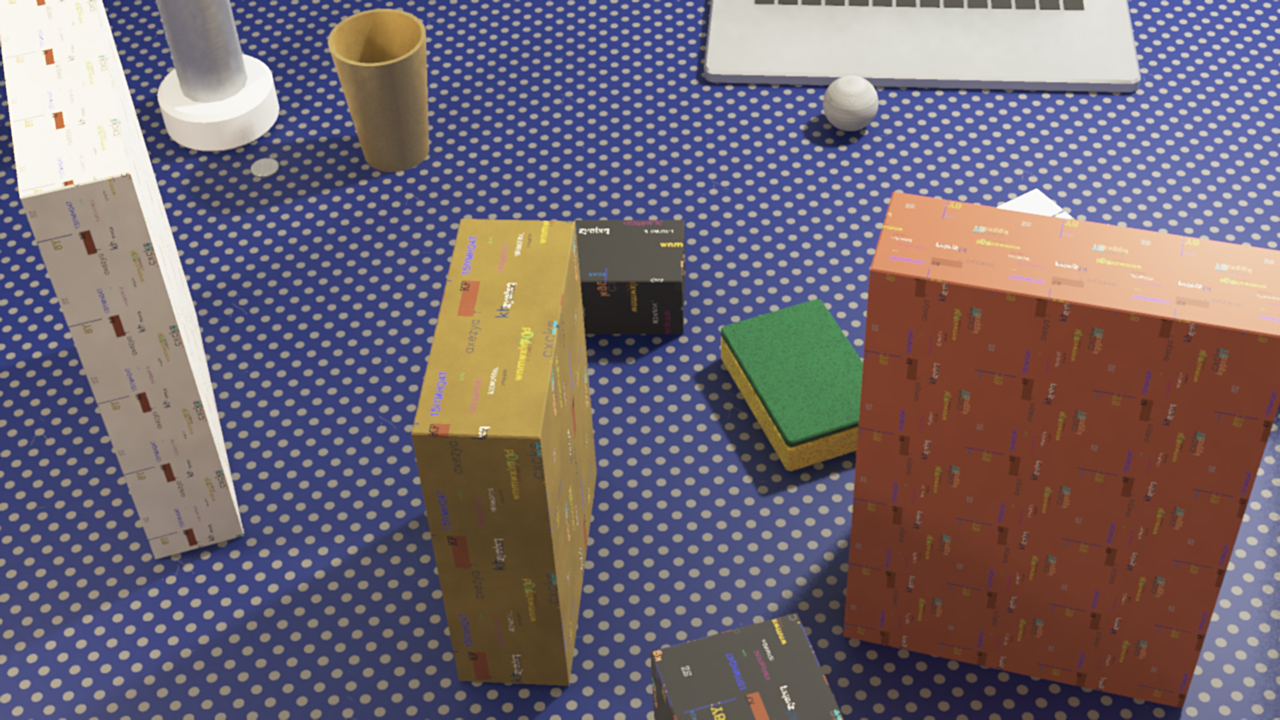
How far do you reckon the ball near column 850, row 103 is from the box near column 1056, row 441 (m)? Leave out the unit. 0.51
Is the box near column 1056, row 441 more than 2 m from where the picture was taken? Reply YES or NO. NO
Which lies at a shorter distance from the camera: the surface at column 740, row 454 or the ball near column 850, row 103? surface at column 740, row 454
